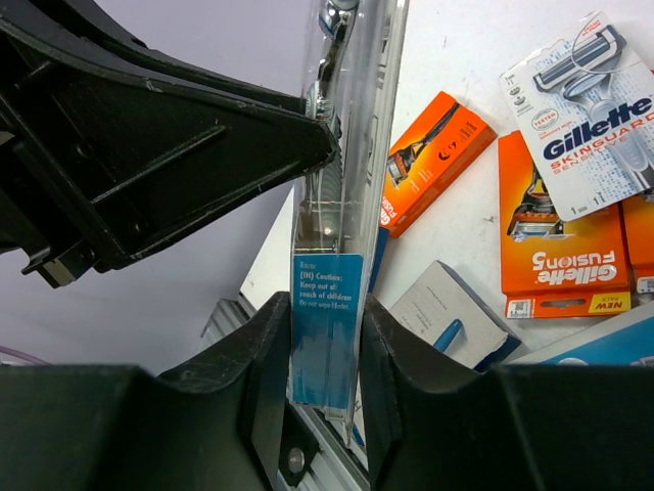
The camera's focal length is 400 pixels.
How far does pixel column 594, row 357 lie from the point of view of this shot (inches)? 11.8 in
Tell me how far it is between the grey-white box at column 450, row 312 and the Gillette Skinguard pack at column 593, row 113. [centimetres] 22.0 cm
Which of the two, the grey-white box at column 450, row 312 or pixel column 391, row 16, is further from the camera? The grey-white box at column 450, row 312
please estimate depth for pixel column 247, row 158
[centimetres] 13.2 cm
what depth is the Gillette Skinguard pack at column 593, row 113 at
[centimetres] 34.9 cm
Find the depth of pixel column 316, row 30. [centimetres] 12.2 cm
